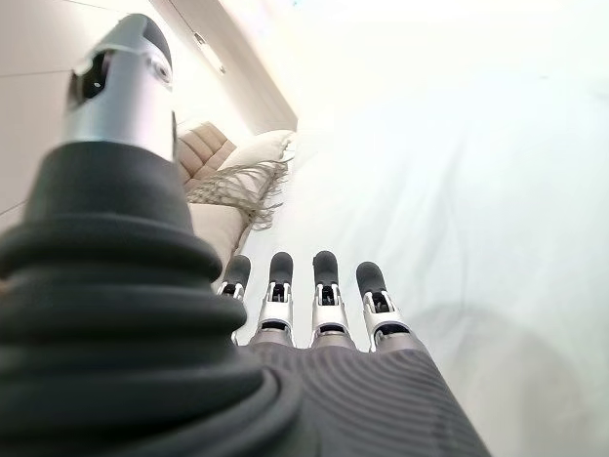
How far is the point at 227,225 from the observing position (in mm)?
853

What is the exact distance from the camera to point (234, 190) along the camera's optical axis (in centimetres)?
99.4

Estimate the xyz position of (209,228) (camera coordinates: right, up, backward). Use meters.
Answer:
(-0.258, 0.003, -0.810)

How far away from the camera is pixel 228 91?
88.31 inches

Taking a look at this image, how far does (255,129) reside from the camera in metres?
2.376

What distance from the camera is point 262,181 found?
3.488ft

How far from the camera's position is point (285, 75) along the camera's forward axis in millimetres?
2414

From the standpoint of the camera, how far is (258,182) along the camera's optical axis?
105.1 centimetres

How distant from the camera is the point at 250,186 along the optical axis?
1.014 m

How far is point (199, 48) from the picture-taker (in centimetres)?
208.8

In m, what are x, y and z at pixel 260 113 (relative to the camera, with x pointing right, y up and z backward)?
(-0.357, 0.925, -2.384)
